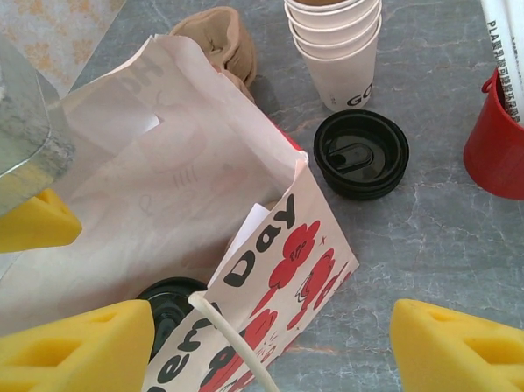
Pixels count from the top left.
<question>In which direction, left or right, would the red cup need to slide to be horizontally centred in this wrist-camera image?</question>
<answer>left</answer>
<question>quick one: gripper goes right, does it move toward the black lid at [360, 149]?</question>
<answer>Yes</answer>
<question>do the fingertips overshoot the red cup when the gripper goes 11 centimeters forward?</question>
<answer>No</answer>
